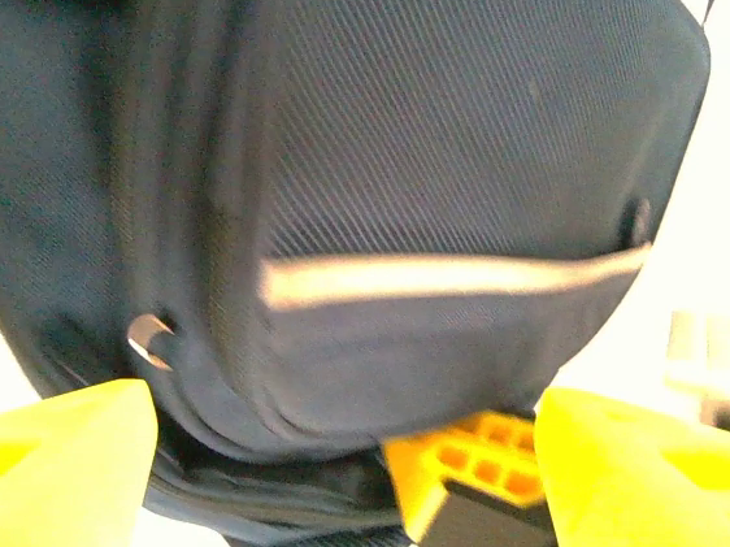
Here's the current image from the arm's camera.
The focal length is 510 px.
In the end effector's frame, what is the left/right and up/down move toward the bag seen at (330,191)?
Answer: Left by 0.2 in and up by 1.1 in.
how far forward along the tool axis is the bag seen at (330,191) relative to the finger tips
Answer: 1.6 in.
